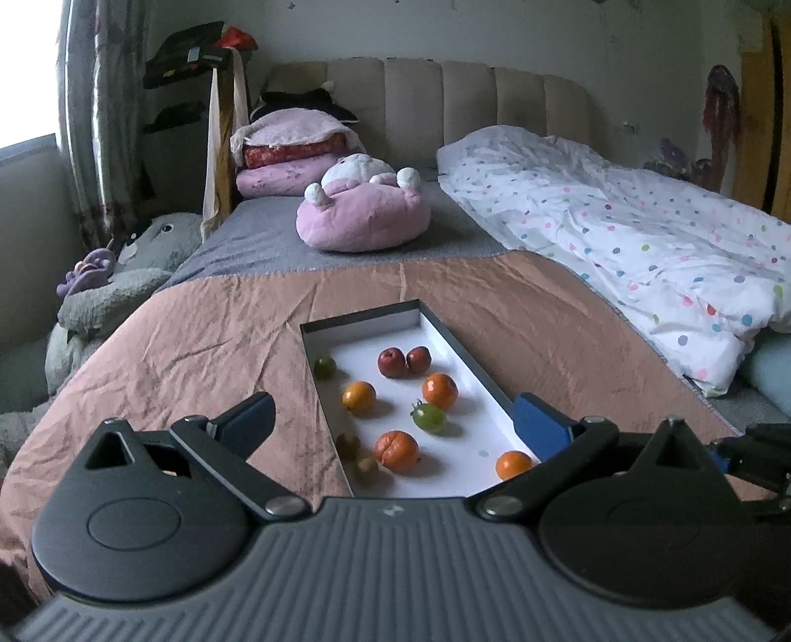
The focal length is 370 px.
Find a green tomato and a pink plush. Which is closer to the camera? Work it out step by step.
Green tomato: at (429, 418), depth: about 37.1 cm
Pink plush: at (369, 217), depth: about 75.8 cm
Comparison: 37.1 < 75.8
Closer to the camera: green tomato
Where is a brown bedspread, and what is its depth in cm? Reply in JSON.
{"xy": [210, 341], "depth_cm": 51.5}
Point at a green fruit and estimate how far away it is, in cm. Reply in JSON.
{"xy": [325, 366], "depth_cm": 45.0}
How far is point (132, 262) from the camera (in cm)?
114.7
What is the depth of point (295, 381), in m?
0.452
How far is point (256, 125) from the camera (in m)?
1.305
